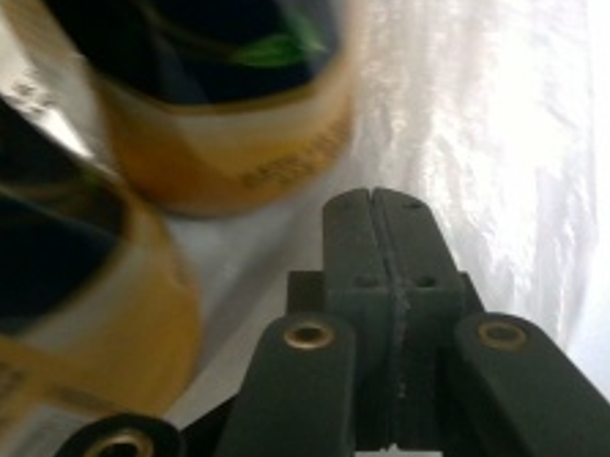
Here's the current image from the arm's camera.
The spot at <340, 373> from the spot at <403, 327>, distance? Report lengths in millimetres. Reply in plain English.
The distance from the spot at <340, 373> to the spot at <403, 327> is 18 mm.
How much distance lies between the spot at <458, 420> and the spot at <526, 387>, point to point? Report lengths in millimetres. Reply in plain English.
The distance separating the spot at <458, 420> and the spot at <526, 387> is roughly 16 mm.
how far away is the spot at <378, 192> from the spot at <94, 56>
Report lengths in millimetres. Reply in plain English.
The distance separating the spot at <94, 56> and the spot at <378, 192> is roughly 57 mm.
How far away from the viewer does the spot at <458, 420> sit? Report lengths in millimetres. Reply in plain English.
The spot at <458, 420> has a depth from the camera of 77 mm.
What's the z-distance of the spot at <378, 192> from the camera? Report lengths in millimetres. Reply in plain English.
Along the camera's viewing axis, the spot at <378, 192> is 114 mm out.
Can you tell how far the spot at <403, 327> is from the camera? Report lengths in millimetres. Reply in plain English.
The z-distance from the camera to the spot at <403, 327> is 81 mm.
